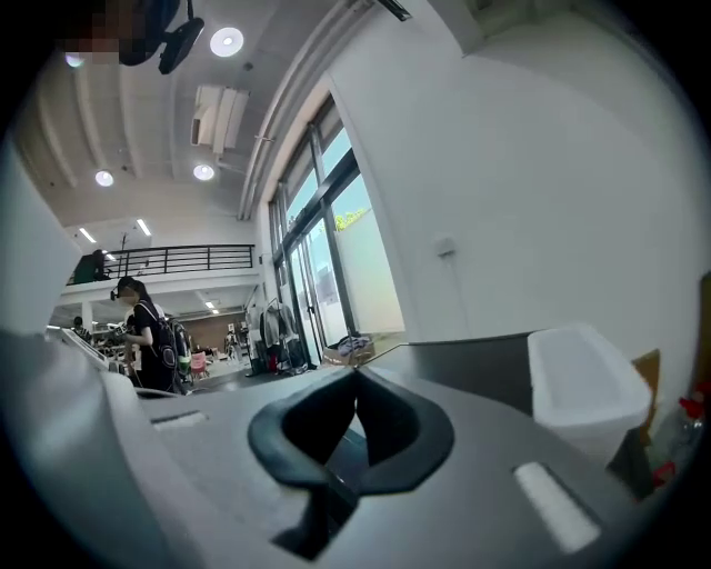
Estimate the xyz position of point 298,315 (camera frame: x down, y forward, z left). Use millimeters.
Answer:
(564, 3083, 1129)

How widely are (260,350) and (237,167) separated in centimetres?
476.4

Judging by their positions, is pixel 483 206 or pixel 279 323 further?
pixel 279 323

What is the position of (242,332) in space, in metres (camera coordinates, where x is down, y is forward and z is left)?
(1.176, 3.626, 2.853)

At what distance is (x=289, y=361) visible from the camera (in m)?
2.827

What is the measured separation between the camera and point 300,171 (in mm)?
2916

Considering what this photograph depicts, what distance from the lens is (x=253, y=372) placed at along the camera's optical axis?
3210mm

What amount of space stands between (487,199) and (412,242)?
0.459 meters

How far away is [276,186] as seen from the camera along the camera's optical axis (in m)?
3.779

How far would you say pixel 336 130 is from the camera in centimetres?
195.0

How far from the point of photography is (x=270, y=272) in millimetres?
3886

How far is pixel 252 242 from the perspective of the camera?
474.6 cm

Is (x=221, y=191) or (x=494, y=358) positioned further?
(x=221, y=191)

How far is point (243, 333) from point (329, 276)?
10.344ft

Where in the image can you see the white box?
[583,385]

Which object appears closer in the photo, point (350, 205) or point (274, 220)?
point (350, 205)

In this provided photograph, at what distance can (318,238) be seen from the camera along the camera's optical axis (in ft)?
7.715

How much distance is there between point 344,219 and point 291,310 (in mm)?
2182
